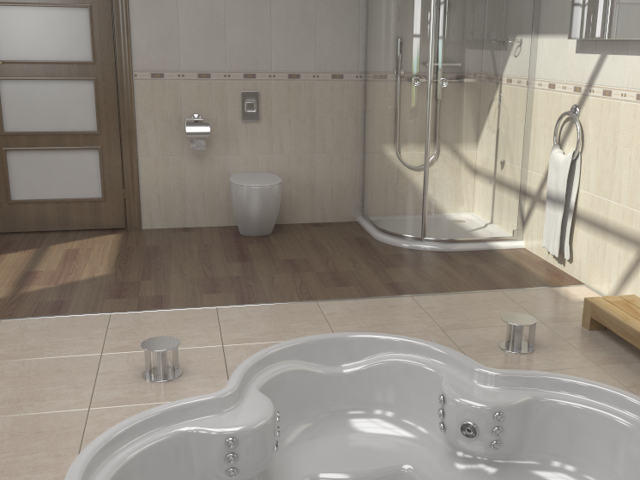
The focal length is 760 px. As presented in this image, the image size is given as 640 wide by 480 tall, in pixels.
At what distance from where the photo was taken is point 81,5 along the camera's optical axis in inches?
193

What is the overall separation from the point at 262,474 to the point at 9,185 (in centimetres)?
310

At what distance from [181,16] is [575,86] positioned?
2.53 metres

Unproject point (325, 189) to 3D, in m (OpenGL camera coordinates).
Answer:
(0.04, 0.36, -5.48)

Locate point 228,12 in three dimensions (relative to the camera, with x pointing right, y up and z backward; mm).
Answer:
(-600, 1496, -5058)

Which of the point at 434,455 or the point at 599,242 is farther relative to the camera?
the point at 599,242

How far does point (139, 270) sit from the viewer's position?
4370mm

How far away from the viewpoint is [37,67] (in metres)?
4.95

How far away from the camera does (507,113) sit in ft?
15.3

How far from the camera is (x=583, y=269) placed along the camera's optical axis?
415 centimetres

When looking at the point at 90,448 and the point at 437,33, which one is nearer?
the point at 90,448

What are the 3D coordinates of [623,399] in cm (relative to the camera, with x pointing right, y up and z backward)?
(113, -59, -278)

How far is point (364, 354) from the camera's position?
3.38 m

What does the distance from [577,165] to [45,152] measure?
3372 millimetres

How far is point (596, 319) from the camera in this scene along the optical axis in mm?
3393

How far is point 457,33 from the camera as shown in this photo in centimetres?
449

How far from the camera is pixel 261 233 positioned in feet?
16.8

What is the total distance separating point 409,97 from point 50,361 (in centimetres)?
265

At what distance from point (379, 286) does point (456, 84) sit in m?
1.37

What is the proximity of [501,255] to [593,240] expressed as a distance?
0.75m

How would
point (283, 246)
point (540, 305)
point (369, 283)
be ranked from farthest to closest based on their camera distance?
1. point (283, 246)
2. point (369, 283)
3. point (540, 305)

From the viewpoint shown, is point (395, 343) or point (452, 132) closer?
point (395, 343)

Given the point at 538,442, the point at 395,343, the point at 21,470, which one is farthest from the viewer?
the point at 395,343
